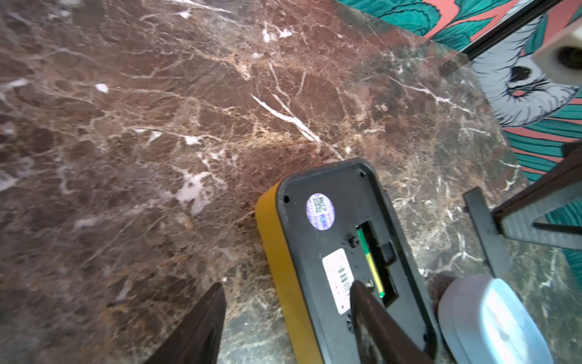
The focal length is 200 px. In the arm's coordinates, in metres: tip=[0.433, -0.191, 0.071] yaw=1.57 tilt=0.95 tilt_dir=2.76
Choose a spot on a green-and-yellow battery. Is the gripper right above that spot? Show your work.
Green-and-yellow battery: at (369, 261)
Going straight down, the gripper lands at: (249, 284)
Gap right in the image ≈ 0.078 m
Gap up in the image ≈ 0.013 m
Image right, in the arm's axes = (cos(yaw), sin(yaw)) = (cos(1.57), sin(1.57)) = (0.001, 1.000)
Image up, in the arm's axes = (-sin(yaw), cos(yaw)) = (-1.000, 0.001)
Move = gap right × image right + gap up × image up = 0.078 × (0.001, 1.000) + 0.013 × (-1.000, 0.001) = (-0.013, 0.078) m
Target = tip + move = (0.433, -0.191) + (-0.013, 0.078) = (0.420, -0.113) m
Length of the move = √((-0.013)² + 0.078²) = 0.079 m
Lined up (within 0.02 m)? 0.079 ≥ 0.02, so no
